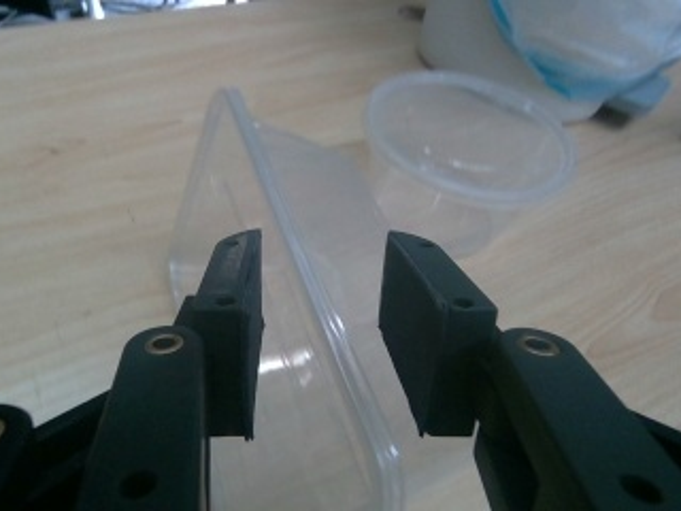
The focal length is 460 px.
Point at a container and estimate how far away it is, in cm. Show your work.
Pixel: (473, 154)
Endpoints: (379, 205), (524, 97)
Apparent span = √((524 - 379)² + (205 - 97)²) = 181 px
True span ≈ 11.0 cm
Depth = focal length × true span / apparent span = 460 × 11.0 / 181 = 28.0 cm
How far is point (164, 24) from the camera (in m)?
0.455
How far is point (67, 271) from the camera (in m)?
0.256
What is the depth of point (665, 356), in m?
0.251
